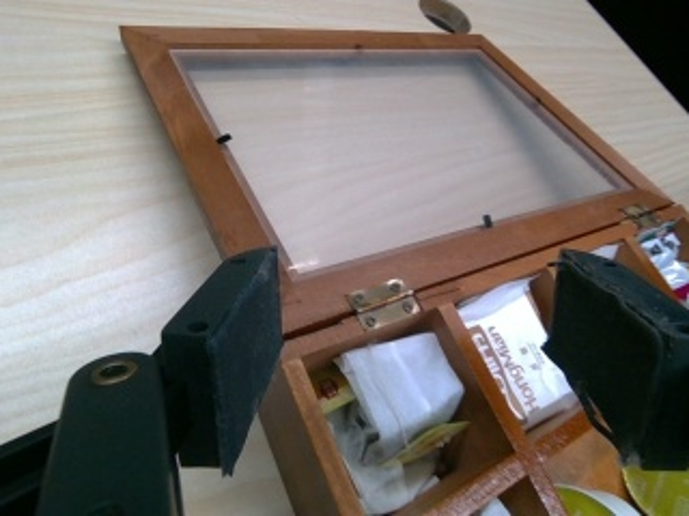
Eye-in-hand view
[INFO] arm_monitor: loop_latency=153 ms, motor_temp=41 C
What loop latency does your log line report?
153 ms
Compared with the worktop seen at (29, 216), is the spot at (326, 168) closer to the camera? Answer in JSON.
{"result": false}
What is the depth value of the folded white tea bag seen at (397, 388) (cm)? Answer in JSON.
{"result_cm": 15.3}
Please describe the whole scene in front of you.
A brown wooden box lies open on a light wood-grain surface, its lid with a see-through panel folded back on metal hinges. The compartments hold white packets and some yellow-green items. Two black gripper fingers reach in from the left and right, and the top right corner of the view is dark.
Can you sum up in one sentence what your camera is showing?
An open wooden box with a clear-panelled lid and divided compartments holding small packets sits on a pale wood surface, with dark gripper fingers in the foreground.
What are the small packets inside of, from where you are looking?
The compartments of a wooden box
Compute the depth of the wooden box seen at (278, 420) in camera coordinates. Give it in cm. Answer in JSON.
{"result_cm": 15.7}
